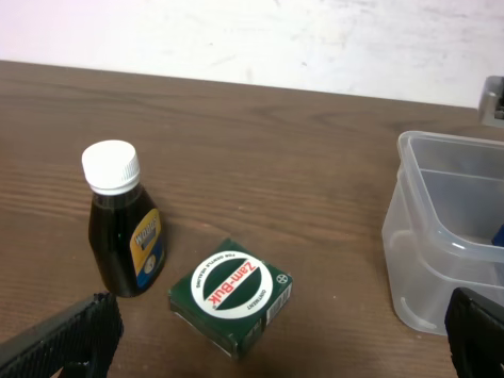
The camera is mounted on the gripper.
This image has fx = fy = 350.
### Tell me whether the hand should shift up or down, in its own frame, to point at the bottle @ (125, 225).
down

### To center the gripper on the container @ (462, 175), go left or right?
right

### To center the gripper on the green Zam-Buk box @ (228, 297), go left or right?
left

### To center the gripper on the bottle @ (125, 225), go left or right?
left

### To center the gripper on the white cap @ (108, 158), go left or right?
left

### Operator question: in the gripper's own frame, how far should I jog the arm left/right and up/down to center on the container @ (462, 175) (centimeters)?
16.6 centimeters to the right, 5.2 centimeters down

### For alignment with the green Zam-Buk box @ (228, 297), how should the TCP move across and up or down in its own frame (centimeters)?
3.1 centimeters to the left, 9.5 centimeters down

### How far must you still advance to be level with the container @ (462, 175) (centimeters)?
20.8 centimeters

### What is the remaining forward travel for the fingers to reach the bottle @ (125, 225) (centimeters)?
11.2 centimeters

